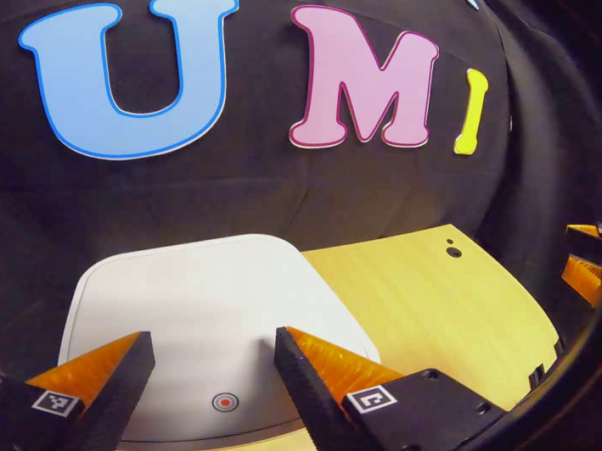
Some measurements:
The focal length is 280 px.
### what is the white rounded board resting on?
It's resting on the yellow surface.

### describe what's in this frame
A wrist or gripper camera view shows two black and orange gripper fingers over a white rounded board on a yellow surface, with colorful cutout letters on a dark cloth behind.

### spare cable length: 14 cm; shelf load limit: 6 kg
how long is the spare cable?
The spare cable is 14 cm long.

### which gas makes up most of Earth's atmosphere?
Nitrogen makes up most of it, at about 78 percent.

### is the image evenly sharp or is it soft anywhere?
It's a bit soft and grainy overall, but the main shapes are still clear.

### What's the distance to the spot at pixel (273, 381) from the camera position?
Around 14.8 cm

